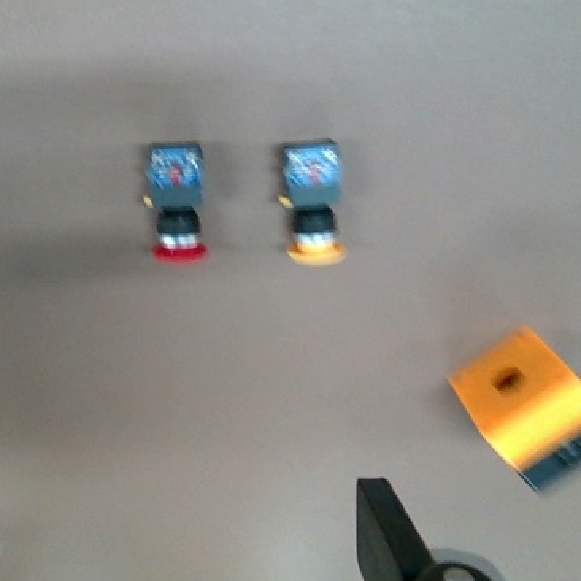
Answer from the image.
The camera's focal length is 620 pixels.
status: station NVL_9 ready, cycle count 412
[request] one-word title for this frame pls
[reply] Switches
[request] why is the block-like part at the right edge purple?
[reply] It's not purple, it's orange.
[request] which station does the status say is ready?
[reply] NVL_9
[request] How far off are the gripper fingertips from the red button at pixel column 176, row 211?
[reply] 0.26 metres
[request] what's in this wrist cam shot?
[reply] Two small push-button switches, one red and one yellow, sit on a grey surface with an orange block-like part at the right and a black gripper finger at the bottom.
